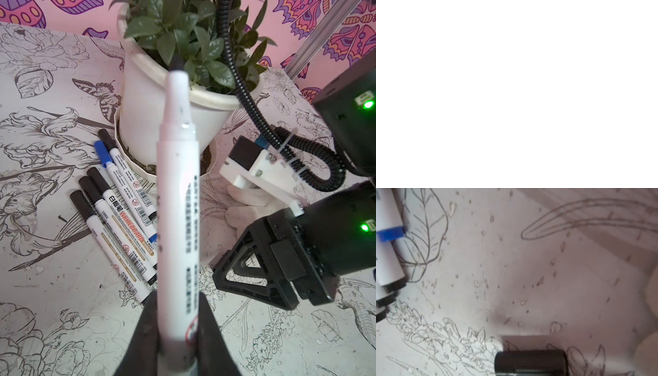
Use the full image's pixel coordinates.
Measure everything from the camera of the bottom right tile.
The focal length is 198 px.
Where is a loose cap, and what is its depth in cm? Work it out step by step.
Position in the image: (530, 365)
Edges: (494, 365), (568, 364)
Span in the image = √((568 − 494)² + (365 − 364)²) = 74 px
Actual span ≈ 3.6 cm
Distance = focal length × actual span / span in the image = 198 × 3.6 / 74 = 9.6 cm
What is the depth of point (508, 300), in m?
0.10
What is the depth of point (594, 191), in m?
0.07
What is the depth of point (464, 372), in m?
0.13
